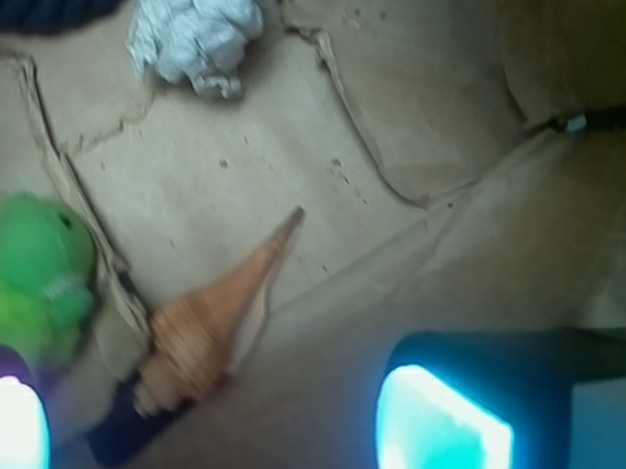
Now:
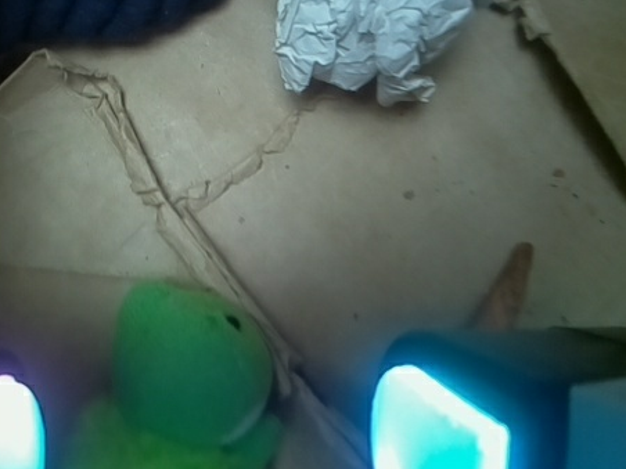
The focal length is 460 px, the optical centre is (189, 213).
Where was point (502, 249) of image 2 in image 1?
[281, 211]
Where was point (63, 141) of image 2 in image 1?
out of view
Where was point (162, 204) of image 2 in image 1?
[48, 146]
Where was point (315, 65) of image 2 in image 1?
[145, 61]
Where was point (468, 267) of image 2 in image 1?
[255, 220]
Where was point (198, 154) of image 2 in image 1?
[82, 117]
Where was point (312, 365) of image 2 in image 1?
[136, 277]
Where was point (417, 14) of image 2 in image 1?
[190, 31]
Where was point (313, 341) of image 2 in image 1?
[140, 259]
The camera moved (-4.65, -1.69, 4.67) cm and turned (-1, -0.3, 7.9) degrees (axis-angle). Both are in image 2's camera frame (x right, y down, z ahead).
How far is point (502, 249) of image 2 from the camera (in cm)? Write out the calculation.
Same point in image 1: (281, 211)
Lens distortion: too large to triangulate
Estimated depth: about 11.0 cm
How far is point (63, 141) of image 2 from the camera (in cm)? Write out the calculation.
Same point in image 1: out of view, so can't triangulate
Estimated depth: about 12.6 cm
